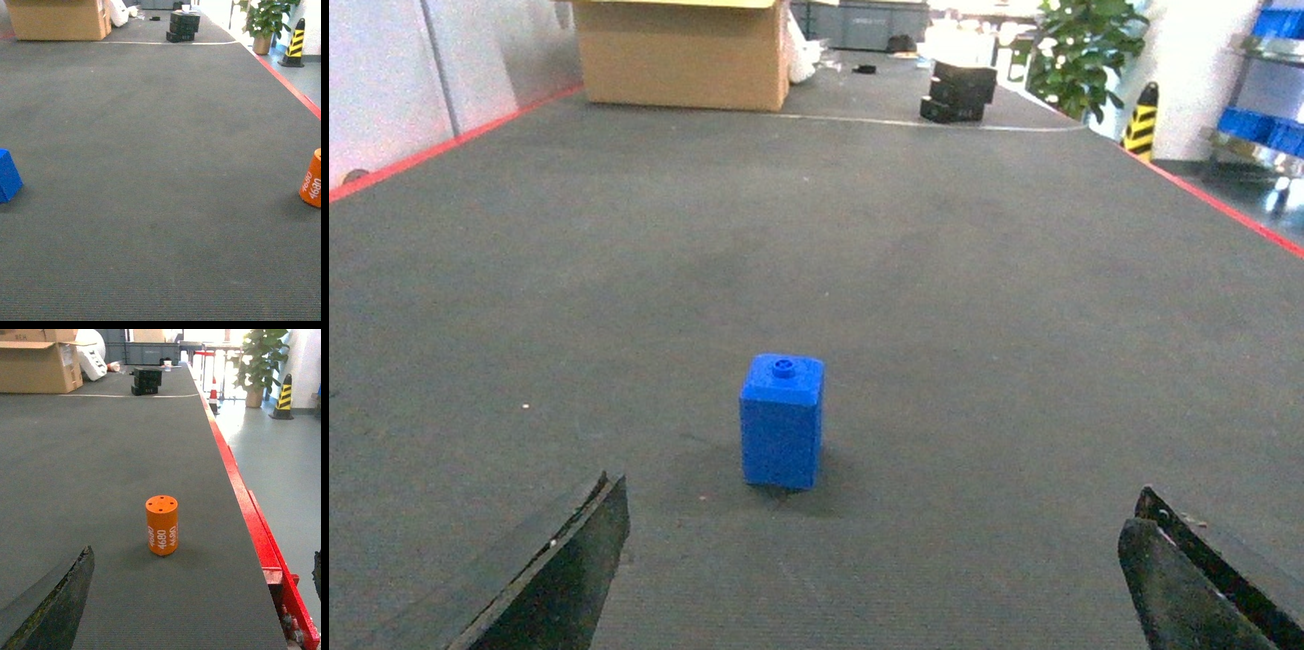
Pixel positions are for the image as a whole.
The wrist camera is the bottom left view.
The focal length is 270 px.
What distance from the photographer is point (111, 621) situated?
1.002 ft

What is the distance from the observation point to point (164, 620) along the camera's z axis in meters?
0.304

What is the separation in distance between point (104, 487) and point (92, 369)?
159.4cm

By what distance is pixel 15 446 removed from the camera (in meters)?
0.816

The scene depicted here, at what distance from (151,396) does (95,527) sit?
114.0 cm

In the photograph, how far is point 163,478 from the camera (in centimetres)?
61.3

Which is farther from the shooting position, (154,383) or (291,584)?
(154,383)

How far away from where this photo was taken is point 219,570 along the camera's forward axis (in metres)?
0.361

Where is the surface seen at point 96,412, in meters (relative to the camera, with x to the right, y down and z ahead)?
(-0.273, -0.328, 1.161)

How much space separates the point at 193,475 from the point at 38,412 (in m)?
0.855

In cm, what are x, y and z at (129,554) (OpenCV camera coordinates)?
(-4.6, 9.7, 39.6)

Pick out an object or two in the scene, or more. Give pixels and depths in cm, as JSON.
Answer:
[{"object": "orange cap", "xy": [161, 524], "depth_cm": 36.1}]

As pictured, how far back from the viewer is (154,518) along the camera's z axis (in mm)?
359

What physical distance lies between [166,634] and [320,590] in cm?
23.6

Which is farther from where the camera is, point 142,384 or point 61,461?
point 142,384

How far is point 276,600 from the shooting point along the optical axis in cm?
35.9

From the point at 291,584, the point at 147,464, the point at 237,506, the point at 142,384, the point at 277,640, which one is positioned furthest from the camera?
the point at 142,384

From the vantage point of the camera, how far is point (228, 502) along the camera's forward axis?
1.693 feet
